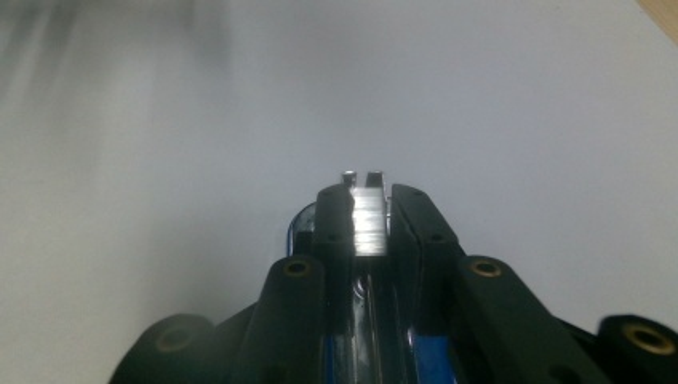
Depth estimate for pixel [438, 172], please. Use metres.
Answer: 0.168 m
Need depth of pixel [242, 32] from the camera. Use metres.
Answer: 0.229 m
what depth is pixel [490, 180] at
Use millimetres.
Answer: 165 mm
